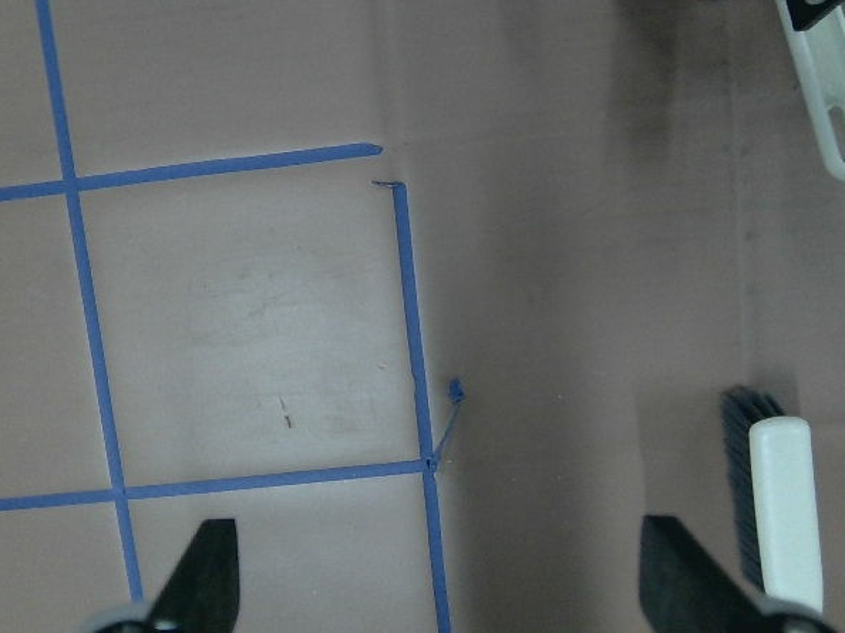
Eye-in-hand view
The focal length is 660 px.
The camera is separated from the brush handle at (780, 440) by 43.0 centimetres.
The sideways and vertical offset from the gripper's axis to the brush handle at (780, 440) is 23.8 centimetres to the right and 6.8 centimetres down.
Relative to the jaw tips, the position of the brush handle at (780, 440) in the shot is higher.
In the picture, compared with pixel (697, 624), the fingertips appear higher.
